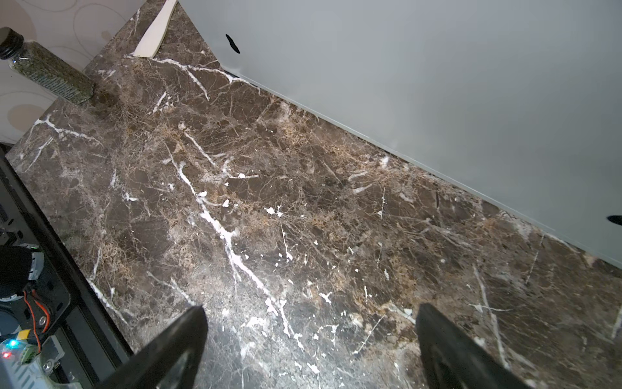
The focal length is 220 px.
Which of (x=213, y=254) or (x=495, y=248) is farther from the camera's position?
(x=213, y=254)

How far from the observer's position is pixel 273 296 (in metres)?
0.240

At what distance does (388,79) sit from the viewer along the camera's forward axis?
170 mm

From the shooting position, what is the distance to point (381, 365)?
0.204 meters

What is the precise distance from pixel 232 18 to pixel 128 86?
0.971 ft

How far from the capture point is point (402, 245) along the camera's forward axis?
0.229 metres

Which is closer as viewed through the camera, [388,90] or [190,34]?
[388,90]

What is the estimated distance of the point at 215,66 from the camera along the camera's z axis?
35.8 centimetres

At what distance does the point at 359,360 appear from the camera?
208 mm

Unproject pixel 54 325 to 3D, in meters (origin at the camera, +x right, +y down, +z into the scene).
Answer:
(-0.323, 0.158, 0.274)

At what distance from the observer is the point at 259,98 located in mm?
321

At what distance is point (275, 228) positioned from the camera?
0.261m

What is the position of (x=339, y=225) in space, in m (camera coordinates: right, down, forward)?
(0.033, 0.035, 0.248)

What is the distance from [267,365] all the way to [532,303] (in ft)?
0.836

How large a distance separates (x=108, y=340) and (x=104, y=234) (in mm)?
129

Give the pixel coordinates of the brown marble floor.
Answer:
(269,202)

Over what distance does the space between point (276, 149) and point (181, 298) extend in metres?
0.206

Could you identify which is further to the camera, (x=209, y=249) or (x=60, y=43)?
(x=60, y=43)
